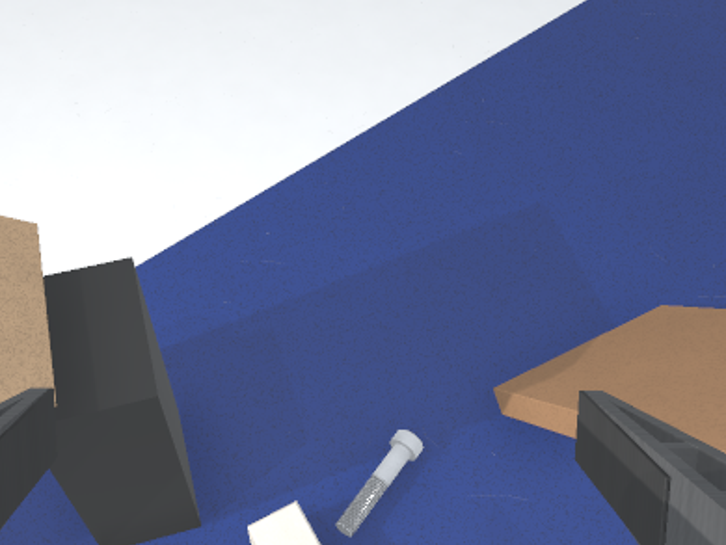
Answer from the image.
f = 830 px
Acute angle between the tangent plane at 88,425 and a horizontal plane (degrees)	90
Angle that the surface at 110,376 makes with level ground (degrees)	0
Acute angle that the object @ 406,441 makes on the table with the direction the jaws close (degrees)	53
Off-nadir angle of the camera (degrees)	37
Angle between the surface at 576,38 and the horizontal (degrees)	0
